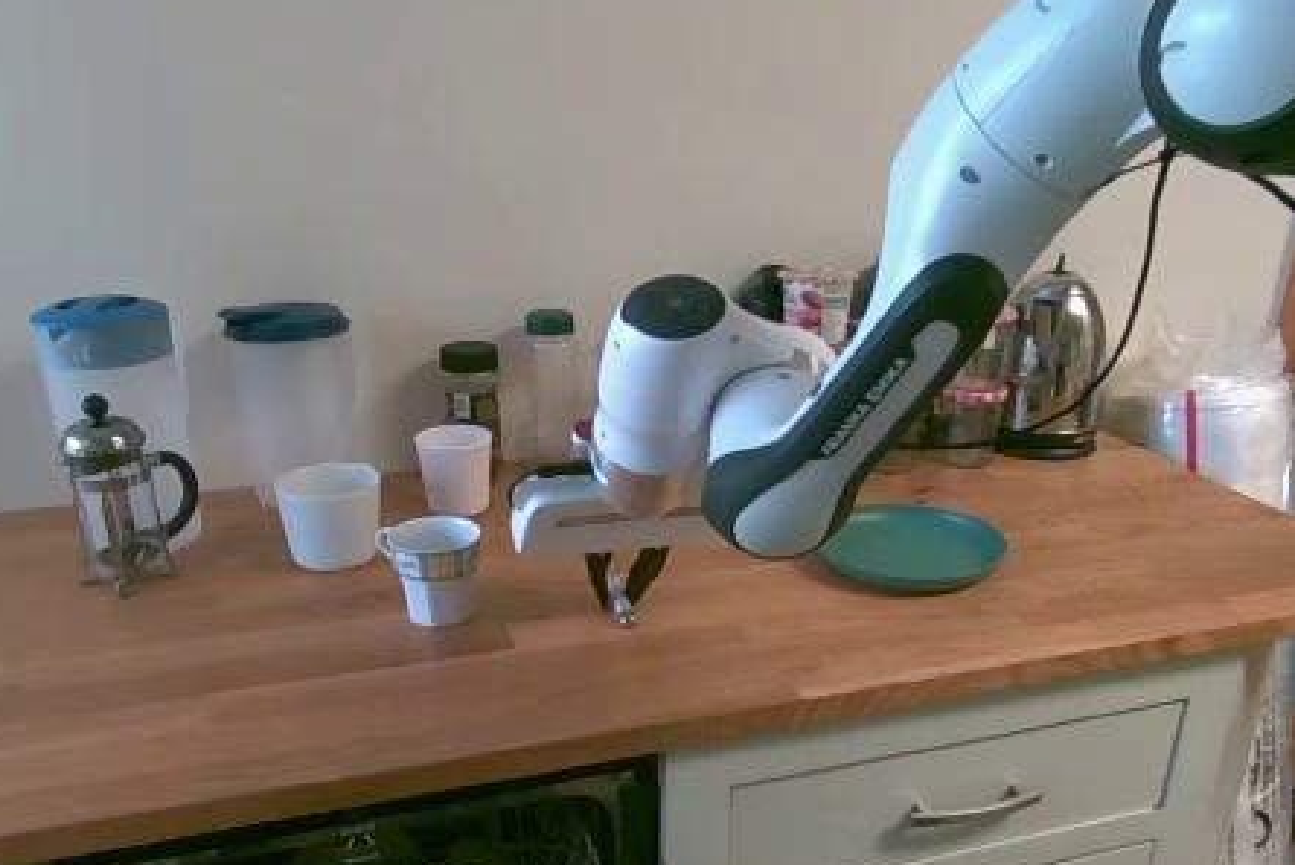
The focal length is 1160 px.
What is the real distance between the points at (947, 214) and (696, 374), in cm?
20.3
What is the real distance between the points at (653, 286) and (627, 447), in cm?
11.7
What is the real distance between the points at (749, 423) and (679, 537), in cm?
20.9
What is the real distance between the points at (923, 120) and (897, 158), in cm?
2.9
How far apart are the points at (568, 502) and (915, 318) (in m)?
0.33
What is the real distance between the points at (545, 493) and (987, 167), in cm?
40.5
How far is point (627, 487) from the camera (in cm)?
86.5
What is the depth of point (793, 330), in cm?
82.4
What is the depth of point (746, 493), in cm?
74.4
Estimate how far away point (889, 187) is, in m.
0.68
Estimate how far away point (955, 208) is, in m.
0.63
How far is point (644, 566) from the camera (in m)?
1.00
